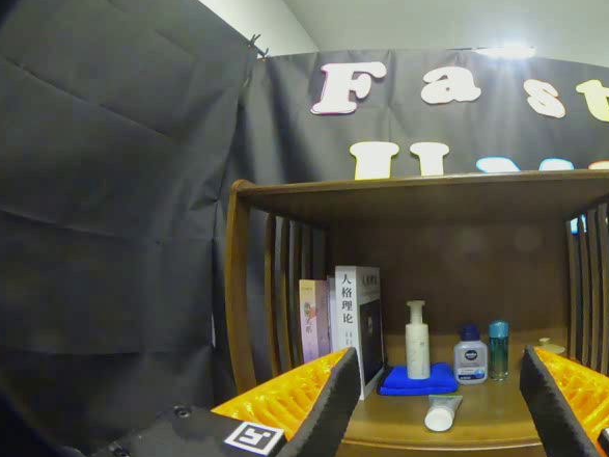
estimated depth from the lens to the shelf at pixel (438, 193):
16.3 in
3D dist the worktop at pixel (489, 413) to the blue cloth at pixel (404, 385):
6.1 in
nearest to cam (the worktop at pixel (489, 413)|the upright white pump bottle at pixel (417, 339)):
the worktop
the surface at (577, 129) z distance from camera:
37.7 in
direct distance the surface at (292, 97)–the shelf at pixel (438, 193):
40.0 in
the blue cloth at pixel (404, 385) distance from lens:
19.7 in
